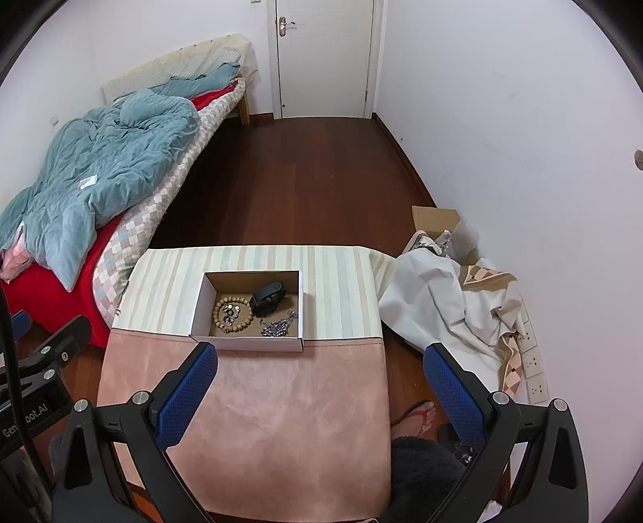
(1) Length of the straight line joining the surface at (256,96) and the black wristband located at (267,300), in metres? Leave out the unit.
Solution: 2.211
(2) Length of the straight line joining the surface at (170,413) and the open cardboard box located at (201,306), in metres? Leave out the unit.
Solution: 0.363
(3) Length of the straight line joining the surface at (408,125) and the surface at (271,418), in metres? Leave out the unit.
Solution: 1.726
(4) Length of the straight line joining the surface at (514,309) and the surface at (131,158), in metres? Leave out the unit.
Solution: 1.355
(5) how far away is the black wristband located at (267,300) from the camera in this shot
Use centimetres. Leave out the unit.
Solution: 42.4
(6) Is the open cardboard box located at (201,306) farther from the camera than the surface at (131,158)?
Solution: no
